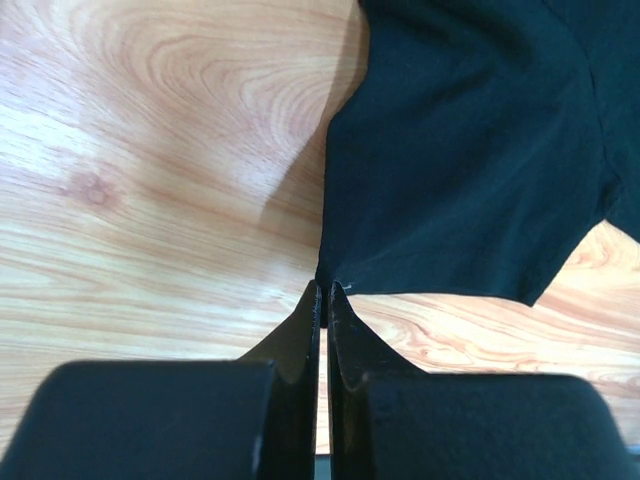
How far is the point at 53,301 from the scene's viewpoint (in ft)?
0.447

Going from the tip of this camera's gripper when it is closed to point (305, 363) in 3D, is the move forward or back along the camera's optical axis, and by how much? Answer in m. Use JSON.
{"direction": "back", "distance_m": 0.070}

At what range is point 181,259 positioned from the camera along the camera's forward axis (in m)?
0.150

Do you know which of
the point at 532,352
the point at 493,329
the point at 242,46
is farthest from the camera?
the point at 532,352

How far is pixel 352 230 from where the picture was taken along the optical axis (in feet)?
0.542

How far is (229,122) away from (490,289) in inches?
6.65

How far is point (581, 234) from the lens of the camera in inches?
9.36

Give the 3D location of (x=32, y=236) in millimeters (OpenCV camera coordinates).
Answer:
(-97, -2, 127)

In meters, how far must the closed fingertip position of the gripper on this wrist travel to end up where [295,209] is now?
0.038

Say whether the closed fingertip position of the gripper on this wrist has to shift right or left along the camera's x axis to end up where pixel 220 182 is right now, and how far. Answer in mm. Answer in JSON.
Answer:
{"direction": "left", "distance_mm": 38}

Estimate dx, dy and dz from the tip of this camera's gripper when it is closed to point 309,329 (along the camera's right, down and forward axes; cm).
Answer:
(-0.3, 0.2, -4.9)

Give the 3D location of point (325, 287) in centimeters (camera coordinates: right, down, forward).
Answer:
(0.0, 1.7, 14.8)

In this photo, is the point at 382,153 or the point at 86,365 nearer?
the point at 86,365

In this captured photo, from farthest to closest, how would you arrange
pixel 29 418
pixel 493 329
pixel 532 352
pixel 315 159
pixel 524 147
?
pixel 532 352 → pixel 493 329 → pixel 524 147 → pixel 315 159 → pixel 29 418

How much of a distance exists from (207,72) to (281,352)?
0.098 metres

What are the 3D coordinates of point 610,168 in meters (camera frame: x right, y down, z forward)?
(0.172, -0.045, 0.233)

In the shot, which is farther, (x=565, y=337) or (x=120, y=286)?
(x=565, y=337)

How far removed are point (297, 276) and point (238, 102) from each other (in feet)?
0.250

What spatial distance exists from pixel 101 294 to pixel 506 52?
0.194 meters

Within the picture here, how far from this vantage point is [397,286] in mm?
197

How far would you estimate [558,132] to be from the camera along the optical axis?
0.201 metres

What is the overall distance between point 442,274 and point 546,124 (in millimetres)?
91

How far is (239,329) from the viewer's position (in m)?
0.171

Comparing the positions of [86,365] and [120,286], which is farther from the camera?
[120,286]

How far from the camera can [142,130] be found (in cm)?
12.9

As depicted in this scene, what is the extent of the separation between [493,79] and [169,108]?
13.8 centimetres

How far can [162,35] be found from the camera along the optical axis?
122 millimetres
